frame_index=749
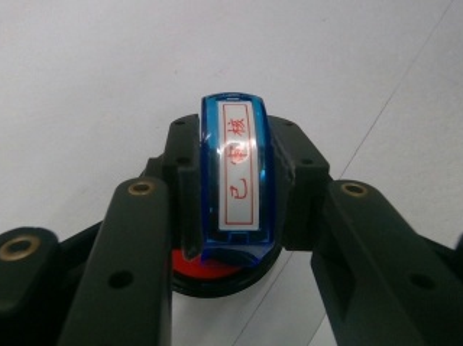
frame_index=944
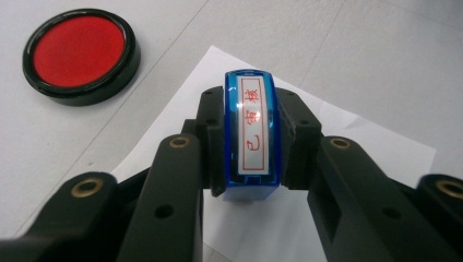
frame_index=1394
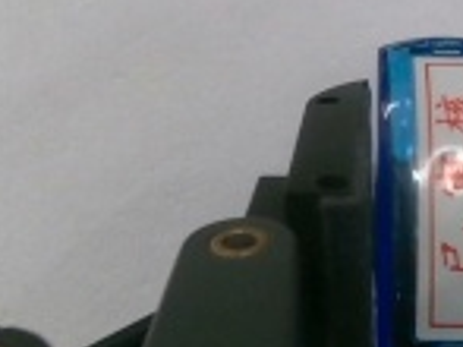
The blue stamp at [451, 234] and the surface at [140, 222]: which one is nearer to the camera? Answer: The blue stamp at [451, 234]
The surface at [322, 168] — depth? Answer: 90 mm
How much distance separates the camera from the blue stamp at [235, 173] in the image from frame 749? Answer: 98 mm
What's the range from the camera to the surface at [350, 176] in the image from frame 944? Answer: 64 mm
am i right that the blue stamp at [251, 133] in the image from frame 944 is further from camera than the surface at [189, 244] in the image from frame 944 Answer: Yes
